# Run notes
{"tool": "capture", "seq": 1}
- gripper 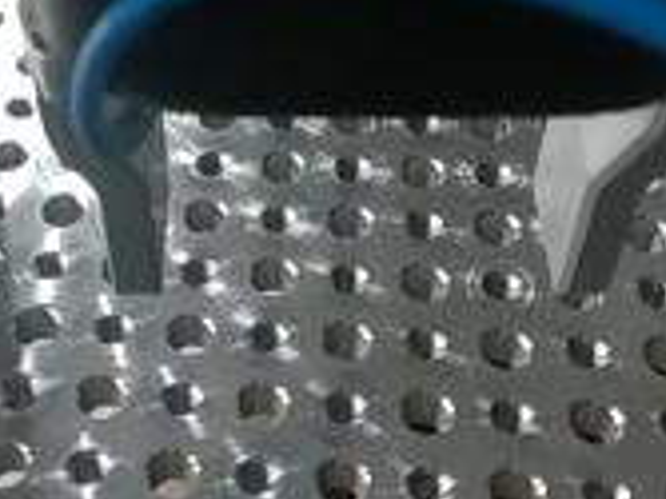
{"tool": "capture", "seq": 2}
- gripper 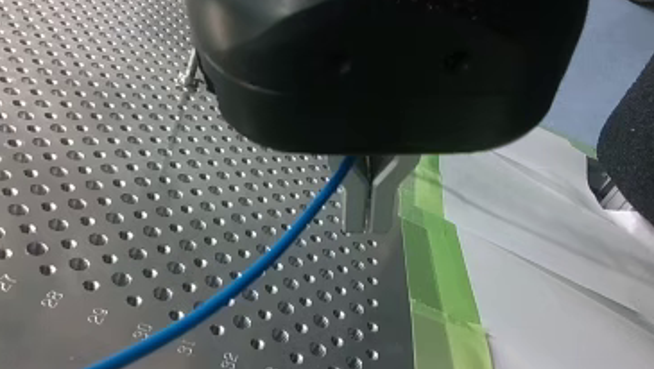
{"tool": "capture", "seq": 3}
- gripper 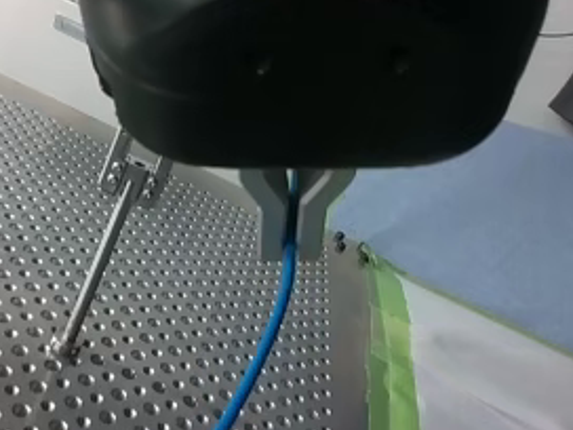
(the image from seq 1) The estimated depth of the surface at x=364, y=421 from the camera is 21 cm.
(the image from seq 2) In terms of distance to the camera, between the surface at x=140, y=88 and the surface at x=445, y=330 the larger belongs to the surface at x=140, y=88.
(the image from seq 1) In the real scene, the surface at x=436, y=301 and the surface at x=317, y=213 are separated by 3 cm, point to point.
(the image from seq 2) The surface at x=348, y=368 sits 27 cm from the camera.
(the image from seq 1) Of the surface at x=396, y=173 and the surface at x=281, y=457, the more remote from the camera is the surface at x=396, y=173.
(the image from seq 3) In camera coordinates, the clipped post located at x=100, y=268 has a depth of 34 cm.
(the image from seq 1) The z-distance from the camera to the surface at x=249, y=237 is 23 cm.
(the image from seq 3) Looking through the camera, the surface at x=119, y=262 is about 47 cm away.
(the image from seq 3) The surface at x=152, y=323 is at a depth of 43 cm.
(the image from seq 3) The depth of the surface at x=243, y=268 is 56 cm.
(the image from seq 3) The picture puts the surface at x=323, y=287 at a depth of 60 cm.
